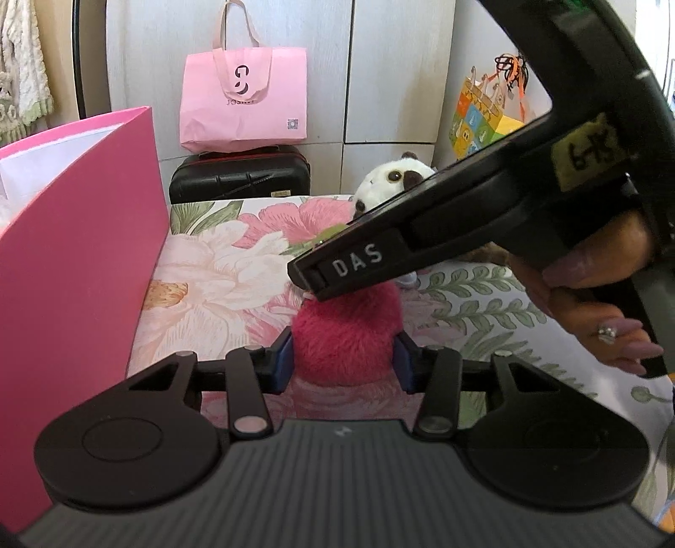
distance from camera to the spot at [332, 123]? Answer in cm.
around 88.7 cm
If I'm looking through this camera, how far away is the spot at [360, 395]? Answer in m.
around 0.149 m
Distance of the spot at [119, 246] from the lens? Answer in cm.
around 14.8 cm
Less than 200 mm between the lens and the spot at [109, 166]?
yes
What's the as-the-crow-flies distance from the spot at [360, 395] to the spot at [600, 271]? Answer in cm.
around 12.2 cm
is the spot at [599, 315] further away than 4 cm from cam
yes
